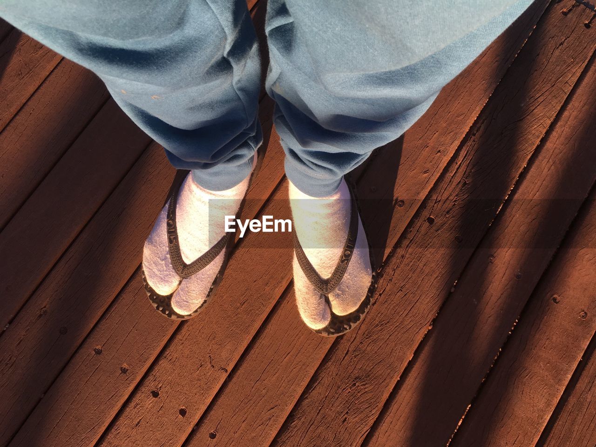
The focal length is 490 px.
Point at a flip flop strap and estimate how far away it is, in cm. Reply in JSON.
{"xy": [342, 258], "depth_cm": 59.6}
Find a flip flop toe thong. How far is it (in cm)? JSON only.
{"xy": [336, 278], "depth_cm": 59.7}
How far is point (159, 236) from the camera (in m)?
0.617
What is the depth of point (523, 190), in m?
0.647
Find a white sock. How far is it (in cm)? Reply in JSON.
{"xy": [191, 241], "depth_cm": 59.3}
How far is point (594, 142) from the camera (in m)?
0.651
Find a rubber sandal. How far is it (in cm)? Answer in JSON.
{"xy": [198, 262], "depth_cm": 59.7}
